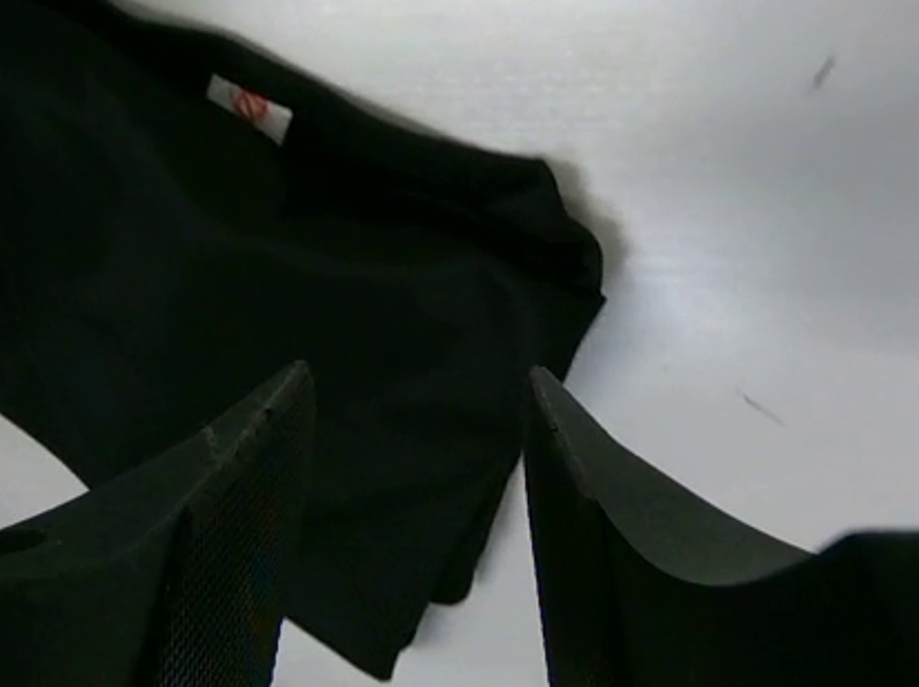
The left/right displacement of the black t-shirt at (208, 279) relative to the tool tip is 7.2 cm to the left.
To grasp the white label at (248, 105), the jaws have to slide left.
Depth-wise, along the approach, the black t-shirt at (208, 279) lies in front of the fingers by 9.6 cm.
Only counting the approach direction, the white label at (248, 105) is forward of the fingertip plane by 13.5 cm.
